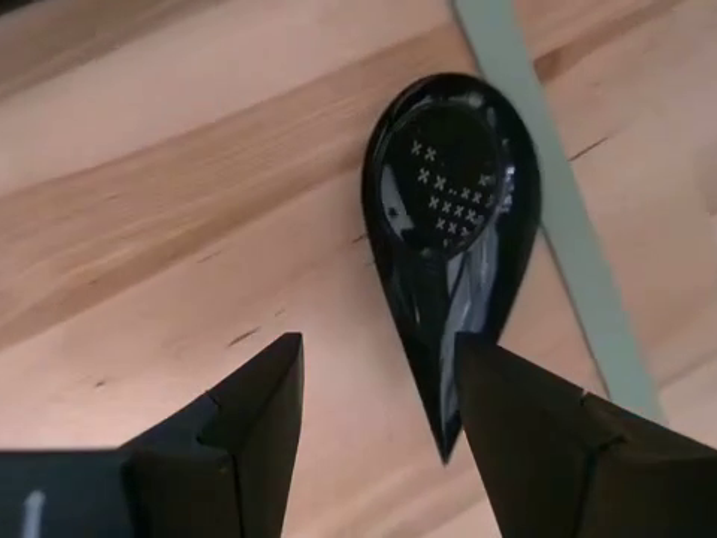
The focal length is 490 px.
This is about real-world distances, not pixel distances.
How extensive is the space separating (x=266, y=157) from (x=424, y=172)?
40 millimetres

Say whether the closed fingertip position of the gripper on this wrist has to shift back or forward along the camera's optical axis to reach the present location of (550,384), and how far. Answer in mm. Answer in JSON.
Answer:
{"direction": "back", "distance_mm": 31}

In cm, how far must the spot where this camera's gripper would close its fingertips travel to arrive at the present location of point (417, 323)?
1.7

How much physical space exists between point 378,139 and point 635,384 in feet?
0.391

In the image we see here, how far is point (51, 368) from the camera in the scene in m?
0.118

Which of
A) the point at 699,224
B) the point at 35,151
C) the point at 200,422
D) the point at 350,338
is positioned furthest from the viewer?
the point at 699,224

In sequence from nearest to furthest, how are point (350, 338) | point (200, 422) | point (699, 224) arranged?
point (200, 422) < point (350, 338) < point (699, 224)

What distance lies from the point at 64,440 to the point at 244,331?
0.054m

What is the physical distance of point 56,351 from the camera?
0.117 meters

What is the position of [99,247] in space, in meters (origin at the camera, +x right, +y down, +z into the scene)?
(-0.064, -0.005, 0.117)

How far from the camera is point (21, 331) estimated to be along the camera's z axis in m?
0.115

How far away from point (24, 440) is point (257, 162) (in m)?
0.093

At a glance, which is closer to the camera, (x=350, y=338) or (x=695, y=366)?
(x=350, y=338)

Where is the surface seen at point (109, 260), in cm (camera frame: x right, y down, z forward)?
(-6.2, -0.2, 11.8)

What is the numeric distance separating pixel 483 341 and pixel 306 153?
65 millimetres

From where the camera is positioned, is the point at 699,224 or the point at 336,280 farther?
the point at 699,224

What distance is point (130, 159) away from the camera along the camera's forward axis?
0.116 metres

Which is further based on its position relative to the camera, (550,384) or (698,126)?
(698,126)

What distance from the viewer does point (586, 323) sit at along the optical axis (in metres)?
0.155

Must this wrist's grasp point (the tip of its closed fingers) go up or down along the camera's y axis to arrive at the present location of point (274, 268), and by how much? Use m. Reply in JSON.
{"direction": "up", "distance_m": 0.020}

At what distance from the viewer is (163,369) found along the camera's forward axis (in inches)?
4.90

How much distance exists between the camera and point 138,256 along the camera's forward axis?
4.69 inches

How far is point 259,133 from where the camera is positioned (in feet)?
0.402

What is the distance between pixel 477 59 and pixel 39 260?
0.409 feet

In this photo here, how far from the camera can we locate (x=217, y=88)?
11.8 cm

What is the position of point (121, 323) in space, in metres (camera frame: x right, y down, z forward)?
(-0.060, 0.014, 0.120)

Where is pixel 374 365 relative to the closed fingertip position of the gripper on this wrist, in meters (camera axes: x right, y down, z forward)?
(-0.001, 0.007, 0.029)
